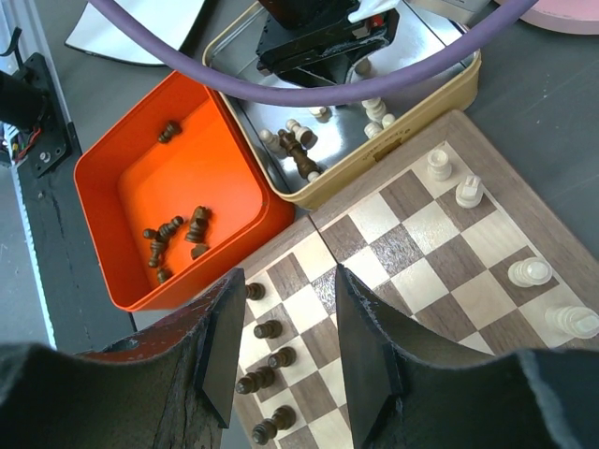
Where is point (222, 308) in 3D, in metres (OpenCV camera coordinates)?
(-0.021, 0.022, 0.100)

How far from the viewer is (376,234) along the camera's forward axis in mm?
286

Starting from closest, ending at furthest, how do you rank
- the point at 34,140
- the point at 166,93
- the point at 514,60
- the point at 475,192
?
the point at 475,192 < the point at 514,60 < the point at 166,93 < the point at 34,140

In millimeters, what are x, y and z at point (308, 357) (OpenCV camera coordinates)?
(7, 104, 292)

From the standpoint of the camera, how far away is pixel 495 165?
26.1 centimetres

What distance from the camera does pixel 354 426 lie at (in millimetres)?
101

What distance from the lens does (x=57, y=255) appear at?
0.459 m

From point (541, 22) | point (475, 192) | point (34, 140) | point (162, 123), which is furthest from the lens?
point (34, 140)

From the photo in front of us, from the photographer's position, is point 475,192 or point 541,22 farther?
point 541,22

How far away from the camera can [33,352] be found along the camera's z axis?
0.111 ft

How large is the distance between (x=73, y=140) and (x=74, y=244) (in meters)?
0.146

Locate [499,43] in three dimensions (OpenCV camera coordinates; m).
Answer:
(0.164, -0.151, 0.296)

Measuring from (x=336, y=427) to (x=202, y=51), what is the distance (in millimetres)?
411

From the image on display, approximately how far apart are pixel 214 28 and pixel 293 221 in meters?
0.259

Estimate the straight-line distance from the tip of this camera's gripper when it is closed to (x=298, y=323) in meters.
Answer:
0.162

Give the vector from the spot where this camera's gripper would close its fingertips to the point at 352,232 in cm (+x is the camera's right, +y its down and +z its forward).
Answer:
(4.6, -1.6, 14.5)

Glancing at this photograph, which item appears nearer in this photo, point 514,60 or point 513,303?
point 513,303

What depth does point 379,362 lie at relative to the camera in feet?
0.237

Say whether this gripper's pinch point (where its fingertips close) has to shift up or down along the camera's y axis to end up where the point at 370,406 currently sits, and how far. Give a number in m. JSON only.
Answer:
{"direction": "down", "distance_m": 0.020}

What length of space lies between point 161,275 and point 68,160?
243 mm

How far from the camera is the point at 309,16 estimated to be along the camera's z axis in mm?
222

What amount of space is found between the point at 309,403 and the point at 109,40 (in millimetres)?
492

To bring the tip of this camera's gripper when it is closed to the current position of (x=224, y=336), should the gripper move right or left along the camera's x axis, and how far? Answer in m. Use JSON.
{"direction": "left", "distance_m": 0.017}

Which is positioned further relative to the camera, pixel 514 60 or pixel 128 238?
pixel 128 238

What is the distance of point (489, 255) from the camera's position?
0.253m

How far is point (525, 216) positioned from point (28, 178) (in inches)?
23.60

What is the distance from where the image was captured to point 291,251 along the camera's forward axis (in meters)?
0.312
